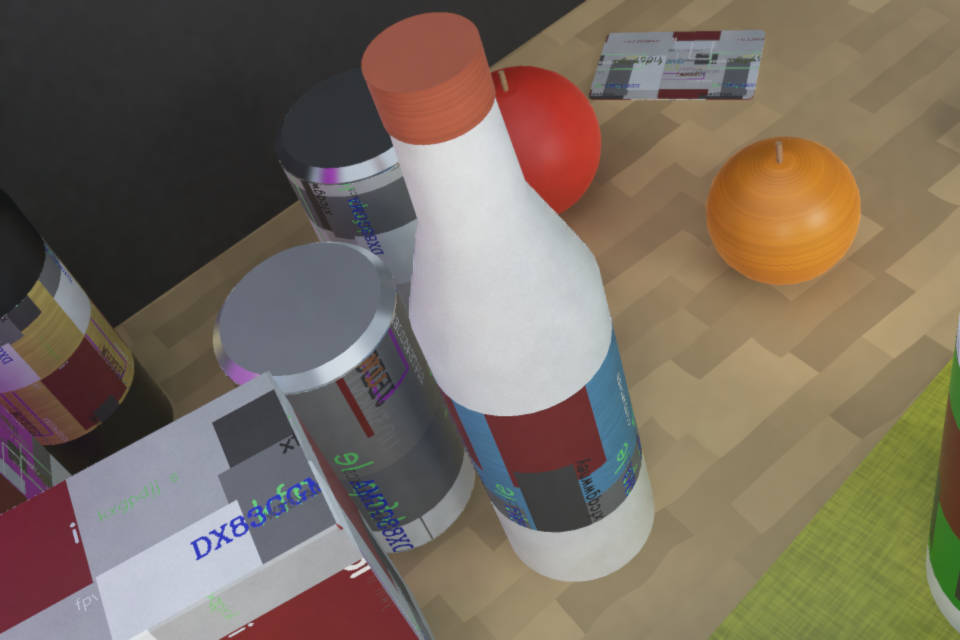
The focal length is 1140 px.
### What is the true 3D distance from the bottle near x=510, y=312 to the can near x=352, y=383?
~7.8 cm

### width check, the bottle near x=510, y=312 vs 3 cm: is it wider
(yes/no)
yes

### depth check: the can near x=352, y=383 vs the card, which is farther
The card is further.

